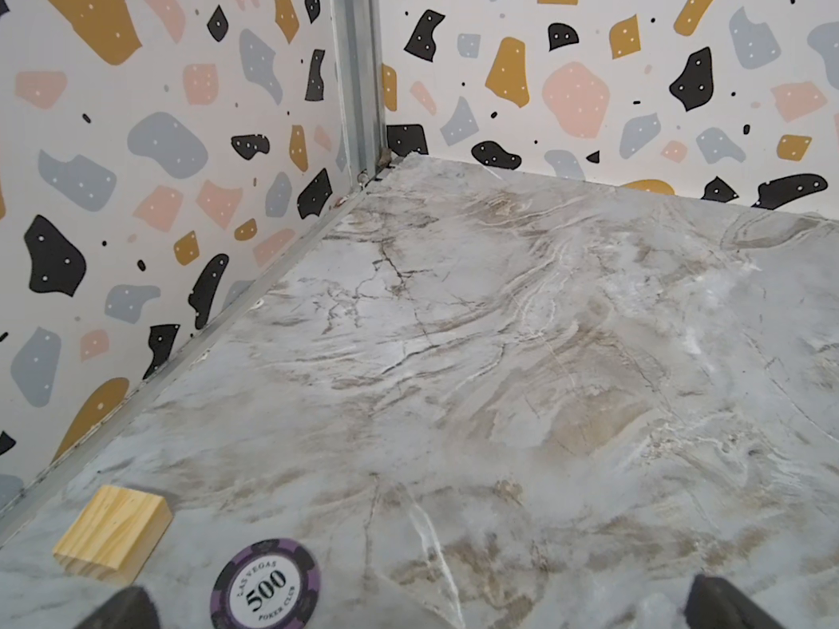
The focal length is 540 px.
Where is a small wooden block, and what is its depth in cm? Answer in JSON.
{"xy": [116, 532], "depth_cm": 21.2}
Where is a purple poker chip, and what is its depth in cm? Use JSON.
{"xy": [266, 591], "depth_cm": 20.4}
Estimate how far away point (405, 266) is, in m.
0.38
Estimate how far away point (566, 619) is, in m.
0.20
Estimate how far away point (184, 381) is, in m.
0.29
